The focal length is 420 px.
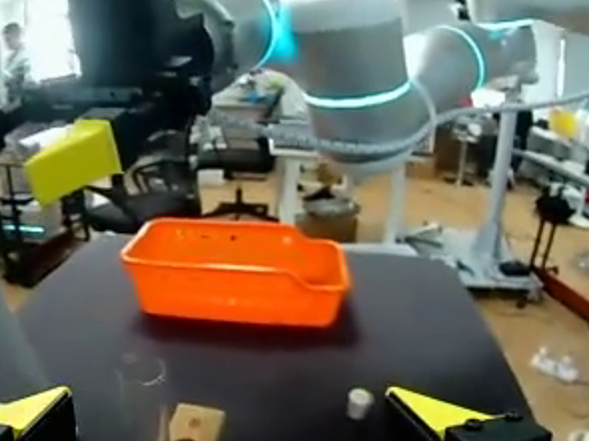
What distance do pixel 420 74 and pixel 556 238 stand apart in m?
3.594

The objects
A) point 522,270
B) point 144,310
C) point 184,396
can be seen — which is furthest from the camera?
point 522,270

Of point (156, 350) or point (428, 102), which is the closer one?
point (428, 102)

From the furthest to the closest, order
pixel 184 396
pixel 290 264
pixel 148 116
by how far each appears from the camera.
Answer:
pixel 290 264, pixel 184 396, pixel 148 116

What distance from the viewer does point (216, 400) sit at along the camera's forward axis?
409 mm

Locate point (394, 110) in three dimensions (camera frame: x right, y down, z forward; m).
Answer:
(0.089, -0.095, 0.357)

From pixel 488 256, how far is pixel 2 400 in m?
2.552

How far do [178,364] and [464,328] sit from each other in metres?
0.396

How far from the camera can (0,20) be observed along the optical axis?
4.511 meters

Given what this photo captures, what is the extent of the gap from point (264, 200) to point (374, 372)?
2887mm

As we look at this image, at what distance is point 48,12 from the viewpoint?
4850 millimetres

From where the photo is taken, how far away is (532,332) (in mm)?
1869

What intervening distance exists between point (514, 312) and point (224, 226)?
198.0cm

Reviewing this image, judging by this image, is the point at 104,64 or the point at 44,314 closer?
the point at 104,64

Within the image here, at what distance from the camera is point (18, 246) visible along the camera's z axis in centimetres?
213.6

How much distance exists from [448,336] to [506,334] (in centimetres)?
160.3

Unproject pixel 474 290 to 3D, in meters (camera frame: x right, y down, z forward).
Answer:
(1.032, 0.380, 2.241)

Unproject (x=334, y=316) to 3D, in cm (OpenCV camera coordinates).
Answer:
(5.4, 12.5, 54.6)

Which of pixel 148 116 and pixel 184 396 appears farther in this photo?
pixel 184 396

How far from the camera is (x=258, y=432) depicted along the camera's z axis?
1.225 ft

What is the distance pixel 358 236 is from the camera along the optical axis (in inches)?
114.23

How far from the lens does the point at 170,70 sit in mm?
212

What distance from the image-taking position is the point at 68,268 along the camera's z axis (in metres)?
0.644
